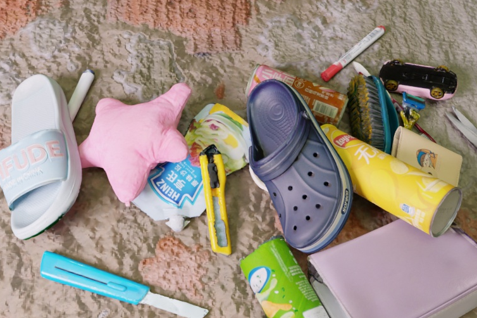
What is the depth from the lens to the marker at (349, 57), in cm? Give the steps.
Opposite edges: (322, 78), (384, 26)
Real size across the view ≈ 13.1 cm
Size in pixels = sqrt((384 - 322)^2 + (78 - 26)^2) = 81 px
Focal length ≈ 580 px
Distance = focal length * real size / size in pixels = 580 * 13.1 / 81 = 93.8 cm
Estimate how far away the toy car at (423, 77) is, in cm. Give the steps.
Opposite edges: (379, 75), (457, 85)
Real size across the view ≈ 12.4 cm
Size in pixels = sqrt((457 - 379)^2 + (85 - 75)^2) = 79 px
Distance = focal length * real size / size in pixels = 580 * 12.4 / 79 = 91.0 cm
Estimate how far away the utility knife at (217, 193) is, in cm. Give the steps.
Opposite edges: (209, 145), (224, 254)
Real size across the view ≈ 14.8 cm
Size in pixels = sqrt((224 - 209)^2 + (254 - 145)^2) = 110 px
Distance = focal length * real size / size in pixels = 580 * 14.8 / 110 = 78.0 cm
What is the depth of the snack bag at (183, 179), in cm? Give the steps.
Opposite edges: (239, 116), (155, 221)
Real size across the view ≈ 18.9 cm
Size in pixels = sqrt((239 - 155)^2 + (221 - 116)^2) = 134 px
Distance = focal length * real size / size in pixels = 580 * 18.9 / 134 = 81.8 cm
